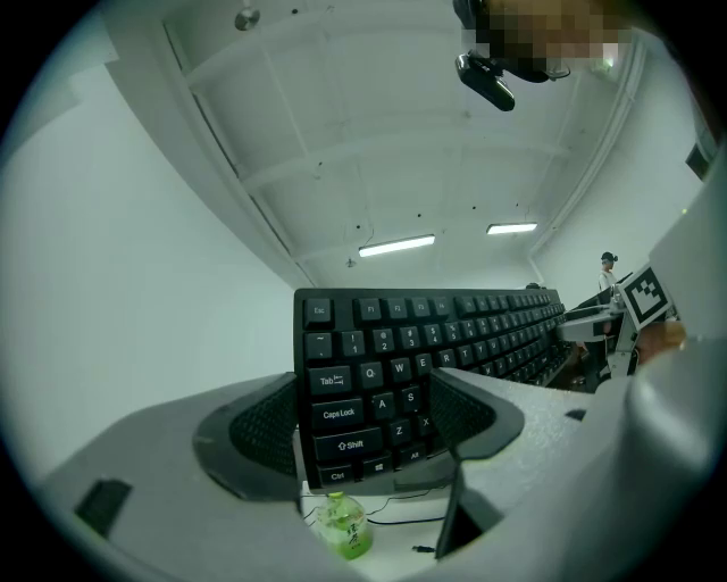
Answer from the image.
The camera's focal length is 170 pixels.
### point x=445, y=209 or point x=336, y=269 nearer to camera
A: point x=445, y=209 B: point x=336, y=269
A: point x=445, y=209

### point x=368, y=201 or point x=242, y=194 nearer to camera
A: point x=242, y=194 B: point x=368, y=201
A: point x=242, y=194

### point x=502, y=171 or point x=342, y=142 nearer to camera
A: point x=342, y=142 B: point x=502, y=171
A: point x=342, y=142

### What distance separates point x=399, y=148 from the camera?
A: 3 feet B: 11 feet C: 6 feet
C: 6 feet

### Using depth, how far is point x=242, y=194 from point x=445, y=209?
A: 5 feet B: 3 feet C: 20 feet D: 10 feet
D: 10 feet

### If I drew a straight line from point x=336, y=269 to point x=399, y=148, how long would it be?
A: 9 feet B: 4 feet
A: 9 feet

